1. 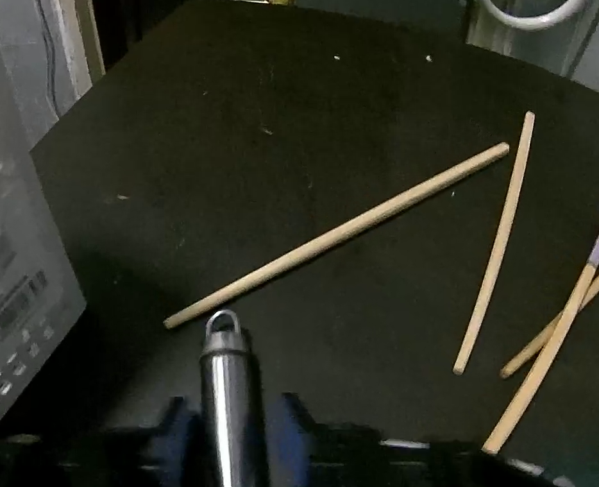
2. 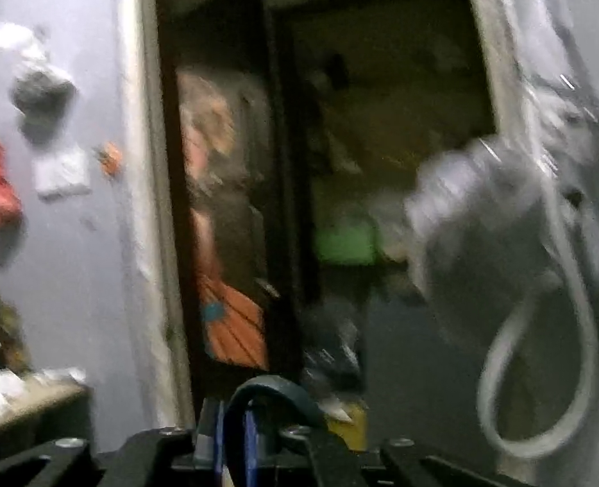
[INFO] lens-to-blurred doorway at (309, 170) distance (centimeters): 212.8
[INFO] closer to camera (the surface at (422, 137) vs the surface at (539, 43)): surface at (539, 43)
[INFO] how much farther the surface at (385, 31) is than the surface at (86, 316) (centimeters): 95.8
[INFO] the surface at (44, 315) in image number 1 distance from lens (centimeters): 15.7
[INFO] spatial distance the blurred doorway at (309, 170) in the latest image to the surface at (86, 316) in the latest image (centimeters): 133.1
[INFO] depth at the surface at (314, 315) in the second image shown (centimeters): 192.7
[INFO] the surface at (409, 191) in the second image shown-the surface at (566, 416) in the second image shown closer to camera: surface at (566, 416) in the second image shown
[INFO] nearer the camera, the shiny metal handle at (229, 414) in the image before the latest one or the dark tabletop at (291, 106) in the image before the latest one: shiny metal handle
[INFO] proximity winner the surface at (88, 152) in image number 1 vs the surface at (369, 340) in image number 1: surface at (369, 340) in image number 1
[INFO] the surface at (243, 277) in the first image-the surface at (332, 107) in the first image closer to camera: surface at (243, 277) in the first image
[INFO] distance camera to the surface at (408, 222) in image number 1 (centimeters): 23.9
